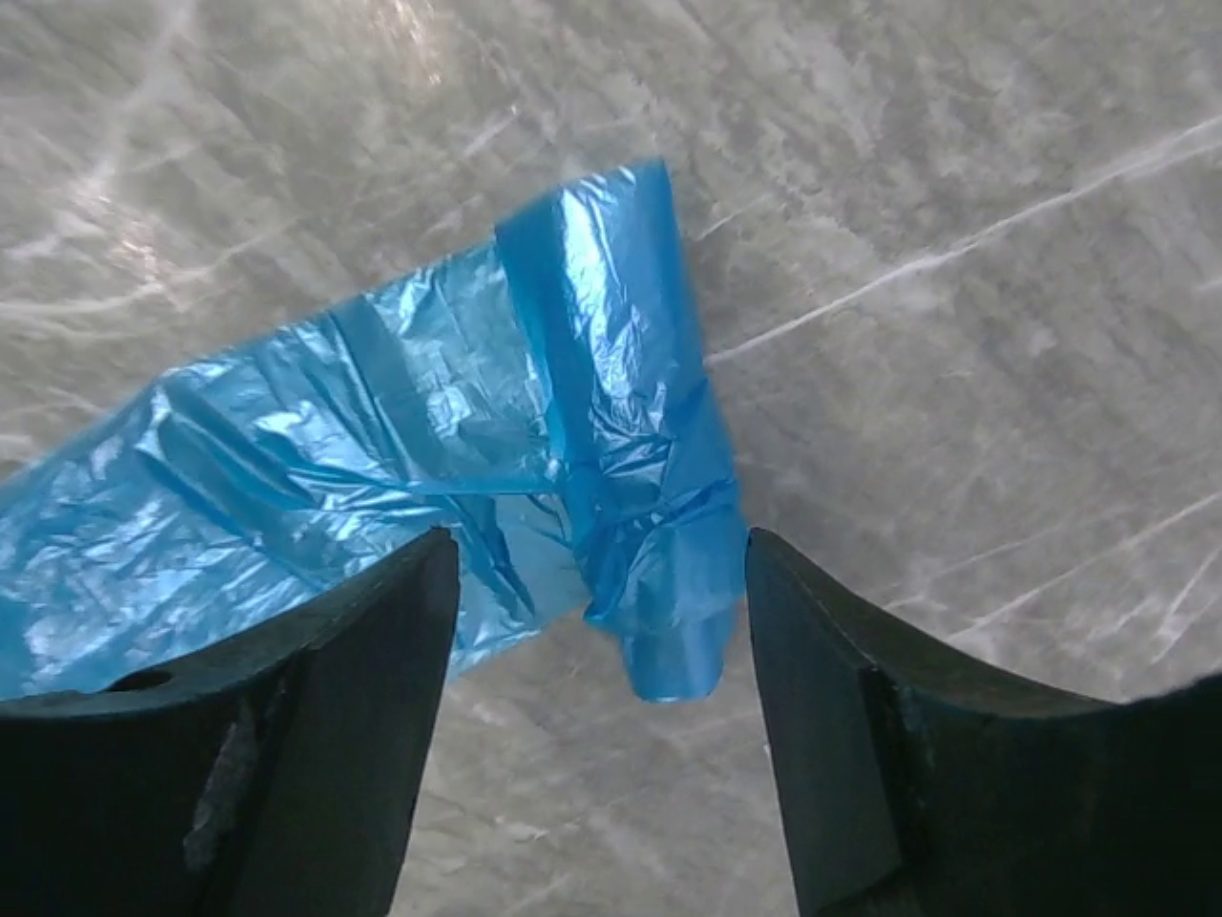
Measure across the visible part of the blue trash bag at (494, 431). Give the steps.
True span ≈ 15.8 cm
Endpoints: (84, 431), (724, 431)
Span in pixels = 724 − 84 = 640 px
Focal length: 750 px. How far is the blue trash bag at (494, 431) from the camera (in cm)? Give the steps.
Distance = focal length × true span ÷ span in pixels = 750 × 15.8 ÷ 640 = 18.5 cm
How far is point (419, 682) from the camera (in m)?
0.124
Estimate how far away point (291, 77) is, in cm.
16.6
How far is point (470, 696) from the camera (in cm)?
22.4
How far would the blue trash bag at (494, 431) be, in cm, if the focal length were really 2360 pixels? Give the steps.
Distance = focal length × true span ÷ span in pixels = 2360 × 15.8 ÷ 640 = 58.3 cm
